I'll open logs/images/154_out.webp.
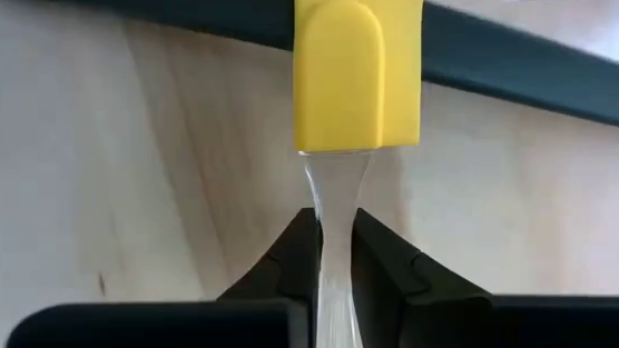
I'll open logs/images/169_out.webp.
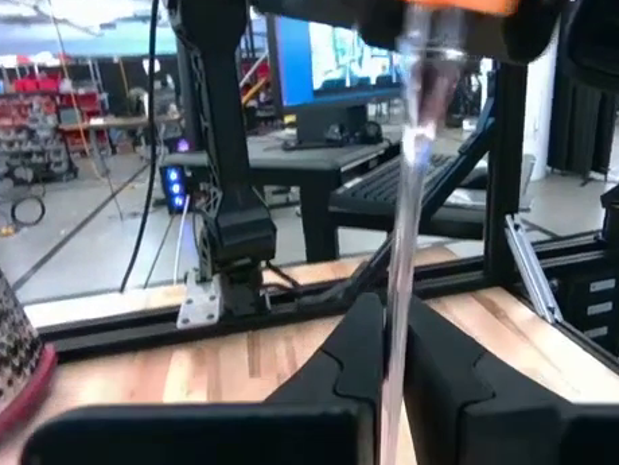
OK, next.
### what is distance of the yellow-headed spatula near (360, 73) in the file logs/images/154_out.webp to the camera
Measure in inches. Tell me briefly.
I'd say 3.1 inches.

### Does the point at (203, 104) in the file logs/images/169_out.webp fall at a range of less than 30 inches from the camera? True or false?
true

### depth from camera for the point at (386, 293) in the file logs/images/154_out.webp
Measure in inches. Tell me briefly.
It's roughly 2.6 inches from the lens.

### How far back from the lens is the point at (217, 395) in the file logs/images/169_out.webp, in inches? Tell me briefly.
It's 17.8 inches away.

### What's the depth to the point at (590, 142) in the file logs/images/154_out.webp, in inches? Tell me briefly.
The point at (590, 142) in the file logs/images/154_out.webp sits about 5.3 inches away.

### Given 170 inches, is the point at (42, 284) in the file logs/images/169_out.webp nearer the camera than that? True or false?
true

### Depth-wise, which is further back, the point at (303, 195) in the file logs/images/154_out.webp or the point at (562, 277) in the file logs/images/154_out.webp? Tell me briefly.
the point at (562, 277) in the file logs/images/154_out.webp

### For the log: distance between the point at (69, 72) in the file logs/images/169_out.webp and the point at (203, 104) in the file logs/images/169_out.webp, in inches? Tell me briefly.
Approximately 187.0 inches.

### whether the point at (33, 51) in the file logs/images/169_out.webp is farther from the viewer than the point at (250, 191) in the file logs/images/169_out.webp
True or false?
true

